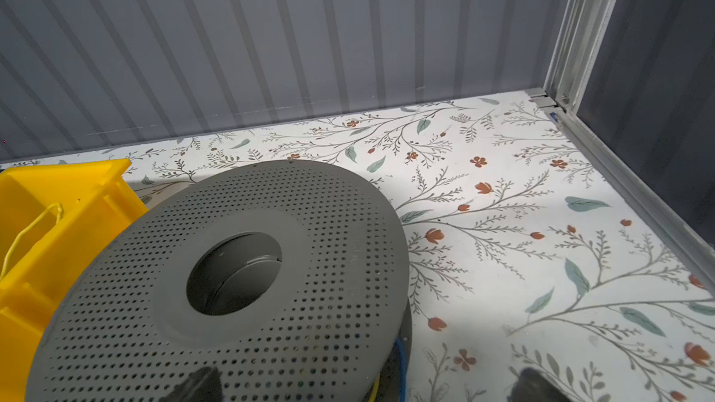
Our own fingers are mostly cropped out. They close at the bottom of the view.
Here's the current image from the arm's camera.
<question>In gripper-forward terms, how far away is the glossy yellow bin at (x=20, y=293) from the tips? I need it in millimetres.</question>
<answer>75 millimetres.</answer>
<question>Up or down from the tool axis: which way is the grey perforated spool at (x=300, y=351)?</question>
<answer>Down.</answer>
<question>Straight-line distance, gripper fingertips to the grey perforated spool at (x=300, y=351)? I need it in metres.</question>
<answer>0.051 metres.</answer>
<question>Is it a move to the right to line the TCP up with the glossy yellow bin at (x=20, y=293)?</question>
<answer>No.</answer>
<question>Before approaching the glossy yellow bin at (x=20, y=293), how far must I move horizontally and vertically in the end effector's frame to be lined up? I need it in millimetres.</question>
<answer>197 millimetres left and 29 millimetres down.</answer>
